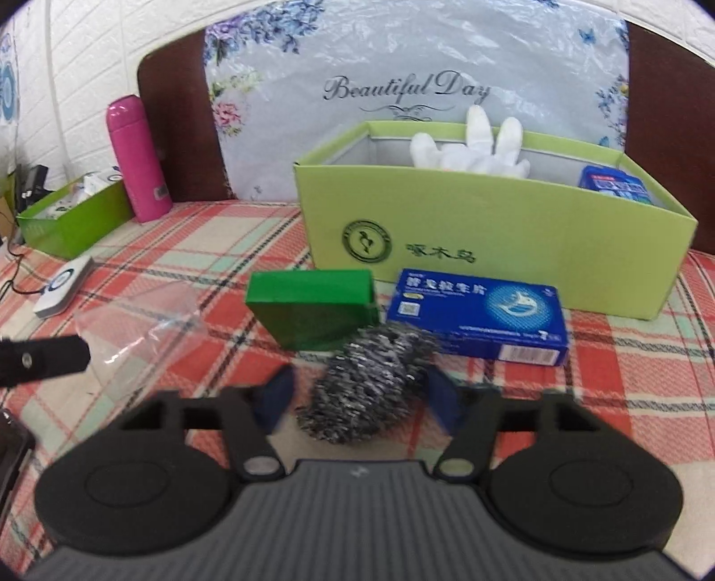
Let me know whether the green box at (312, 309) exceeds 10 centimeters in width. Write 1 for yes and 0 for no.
0

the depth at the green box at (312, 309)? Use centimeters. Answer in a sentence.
From where the picture was taken, the green box at (312, 309) is about 15.3 centimeters away.

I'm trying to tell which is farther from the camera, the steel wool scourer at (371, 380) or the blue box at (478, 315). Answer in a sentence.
Of the steel wool scourer at (371, 380) and the blue box at (478, 315), the one with the larger depth is the blue box.

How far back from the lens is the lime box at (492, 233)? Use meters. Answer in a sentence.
Looking through the camera, the lime box at (492, 233) is about 0.189 meters away.

